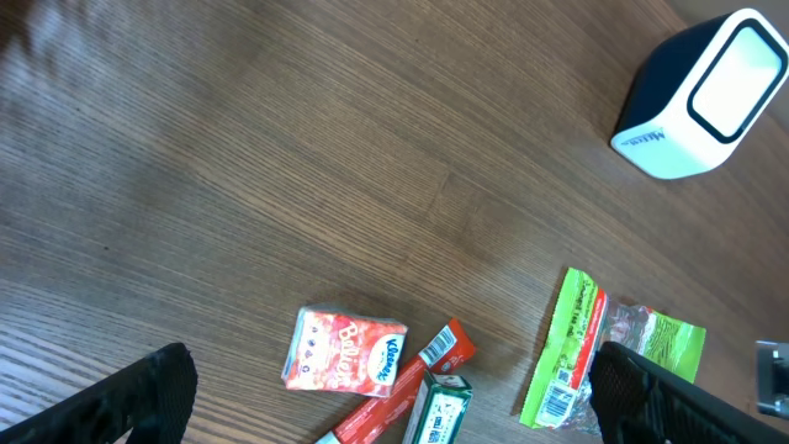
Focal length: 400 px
Pretend the robot grabs the white barcode scanner and brings it to the red Kleenex packet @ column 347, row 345. Does the gripper carry it left or right in the frame?
(A) left
(B) right
(A)
To narrow the gap to the white barcode scanner, which vertical direction should the gripper move in the picture?
(A) up
(B) down
(A)
In the displayed image, does the white barcode scanner lie down or up relative to the red Kleenex packet?
(A) down
(B) up
(B)
